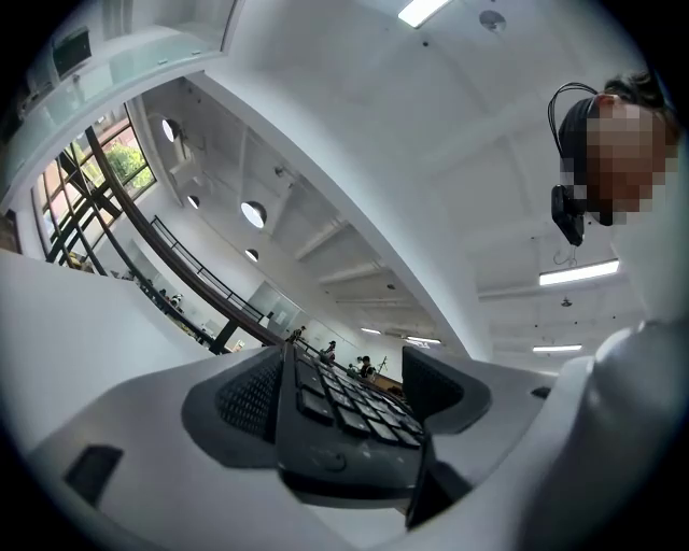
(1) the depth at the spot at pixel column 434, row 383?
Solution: Approximately 2.6 in.
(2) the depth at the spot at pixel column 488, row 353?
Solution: Approximately 111.3 in.
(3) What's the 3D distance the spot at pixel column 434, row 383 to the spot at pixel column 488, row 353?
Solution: Approximately 184.5 in.
